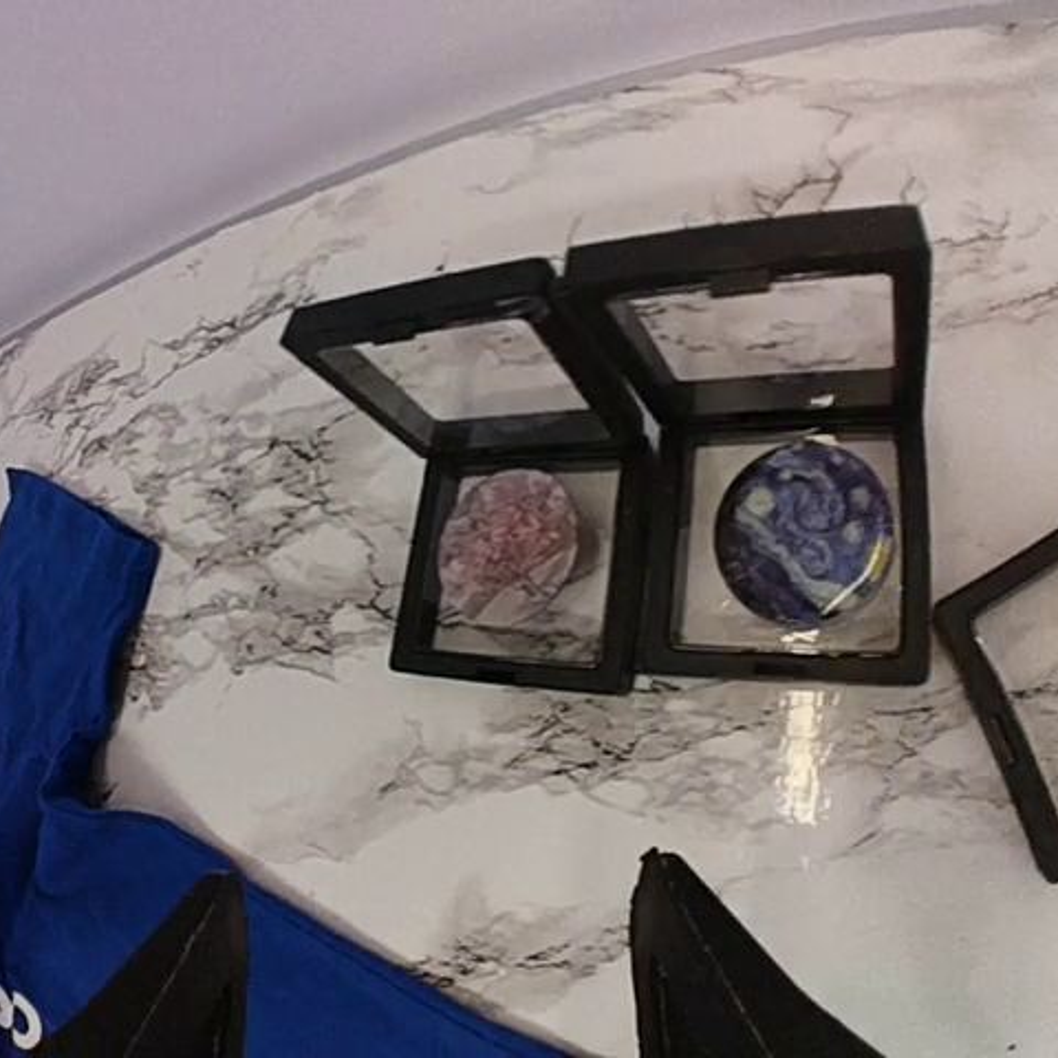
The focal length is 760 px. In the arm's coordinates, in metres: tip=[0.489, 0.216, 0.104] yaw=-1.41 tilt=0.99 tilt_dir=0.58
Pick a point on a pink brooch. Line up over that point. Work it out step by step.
Pink brooch: pixel (514, 538)
Spot straight below the gripper: (635, 868)
Gap right in the image: about -0.021 m
Gap up in the image: about 0.088 m
Image right, in the arm's axes = (cos(yaw), sin(yaw)) = (cos(-1.41), sin(-1.41)) = (0.160, -0.987)
Image up, in the arm's axes = (-sin(yaw), cos(yaw)) = (0.987, 0.160)
Move = gap right * image right + gap up * image up = -0.021 * (0.160, -0.987) + 0.088 * (0.987, 0.160) = (0.083, 0.035) m
Target = tip + move = (0.489, 0.216) + (0.083, 0.035) = (0.572, 0.251) m
Length of the move = sqrt(0.083^2 + 0.035^2) = 0.090 m
Lined up before the move (within 0.02 m)? 0.090 >= 0.02, so no
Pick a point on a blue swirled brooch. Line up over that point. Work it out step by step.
Blue swirled brooch: pixel (801, 530)
Spot straight below the gripper: (635, 868)
Gap right in the image: about 0.052 m
Gap up in the image: about 0.074 m
Image right, in the arm's axes = (cos(yaw), sin(yaw)) = (cos(-1.41), sin(-1.41)) = (0.160, -0.987)
Image up, in the arm's axes = (-sin(yaw), cos(yaw)) = (0.987, 0.160)
Move = gap right * image right + gap up * image up = 0.052 * (0.160, -0.987) + 0.074 * (0.987, 0.160) = (0.081, -0.039) m
Target = tip + move = (0.489, 0.216) + (0.081, -0.039) = (0.570, 0.177) m
Length of the move = sqrt(0.081^2 + (-0.039)^2) = 0.090 m
Lined up before the move (within 0.02 m)? 0.090 >= 0.02, so no
